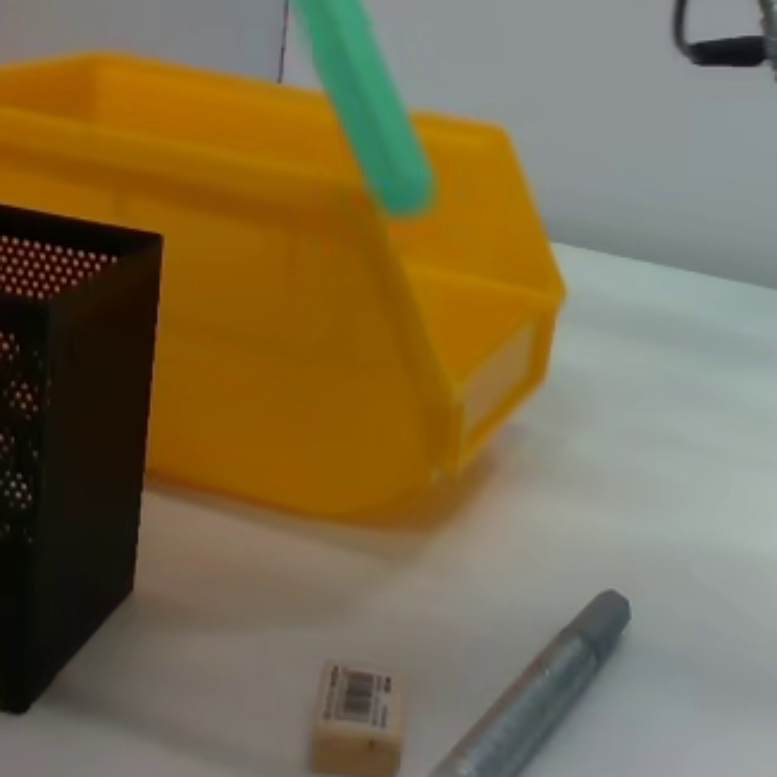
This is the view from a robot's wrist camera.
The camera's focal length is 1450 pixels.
Q: Any idea how wide the tan eraser seen at (361, 699) is? Round it. Reply in plain English.
A: Close to 2 centimeters.
